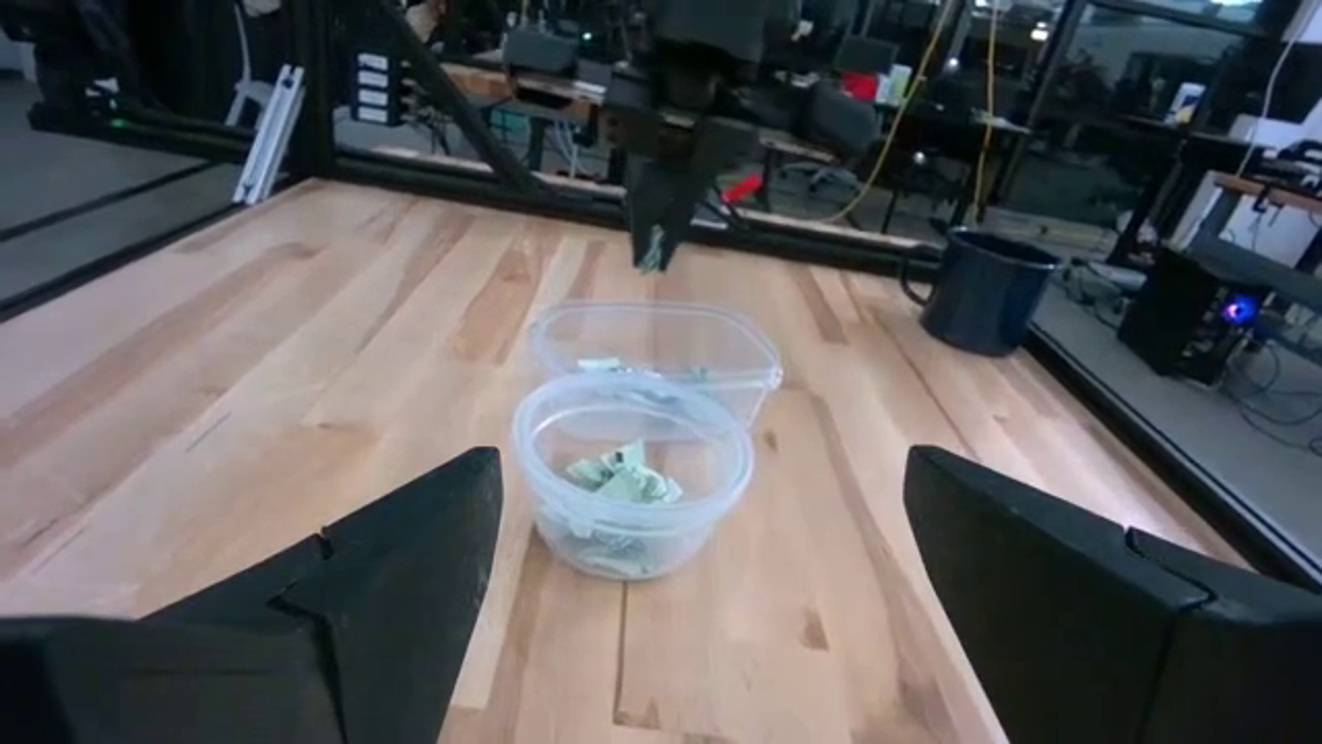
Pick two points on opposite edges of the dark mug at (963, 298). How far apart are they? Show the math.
True span ≈ 10.8 cm
Opposite edges: (944, 342), (992, 236)
Span in pixels = sqrt((992 - 944)^2 + (342 - 236)^2) = 116 px
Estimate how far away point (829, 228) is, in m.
0.808
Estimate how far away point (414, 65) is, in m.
0.659
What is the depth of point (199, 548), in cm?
26.6
